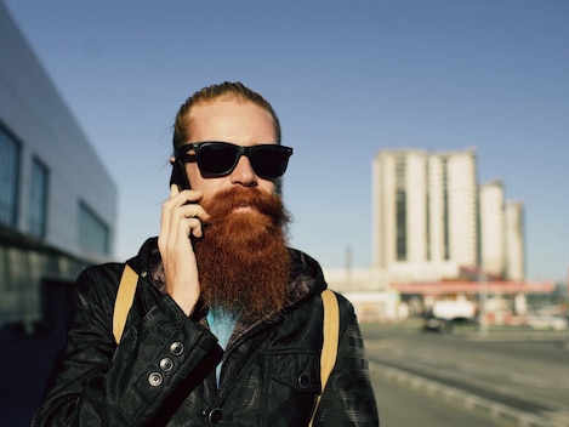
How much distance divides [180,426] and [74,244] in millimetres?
63036

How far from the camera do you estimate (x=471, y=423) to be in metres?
9.30

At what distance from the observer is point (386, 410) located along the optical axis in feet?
34.4

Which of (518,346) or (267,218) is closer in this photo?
(267,218)

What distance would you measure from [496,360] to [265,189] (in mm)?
21904

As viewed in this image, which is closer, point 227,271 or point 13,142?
point 227,271

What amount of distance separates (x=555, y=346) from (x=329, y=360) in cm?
3368

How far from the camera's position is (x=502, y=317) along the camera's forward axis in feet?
257

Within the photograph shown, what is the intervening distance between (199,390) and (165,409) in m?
0.09

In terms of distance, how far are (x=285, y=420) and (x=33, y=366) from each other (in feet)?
63.5

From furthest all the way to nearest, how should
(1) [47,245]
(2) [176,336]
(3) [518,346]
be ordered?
(1) [47,245]
(3) [518,346]
(2) [176,336]

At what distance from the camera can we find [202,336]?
1.41 metres

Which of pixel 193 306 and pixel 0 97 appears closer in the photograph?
pixel 193 306

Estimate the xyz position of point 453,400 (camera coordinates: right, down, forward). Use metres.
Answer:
(2.97, 3.31, 11.72)

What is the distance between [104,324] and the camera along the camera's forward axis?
5.09 feet

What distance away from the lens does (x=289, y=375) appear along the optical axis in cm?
153

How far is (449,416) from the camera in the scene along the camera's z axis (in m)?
9.96

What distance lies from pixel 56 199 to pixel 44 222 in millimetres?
4157

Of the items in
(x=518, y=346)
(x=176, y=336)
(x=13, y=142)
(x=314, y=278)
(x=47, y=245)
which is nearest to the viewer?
(x=176, y=336)

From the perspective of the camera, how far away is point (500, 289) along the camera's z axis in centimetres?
7863

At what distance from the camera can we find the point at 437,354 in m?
24.7

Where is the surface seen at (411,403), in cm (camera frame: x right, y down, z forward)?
(219, 326, 1140)

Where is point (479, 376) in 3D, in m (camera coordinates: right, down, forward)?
(4.79, 4.01, 16.31)
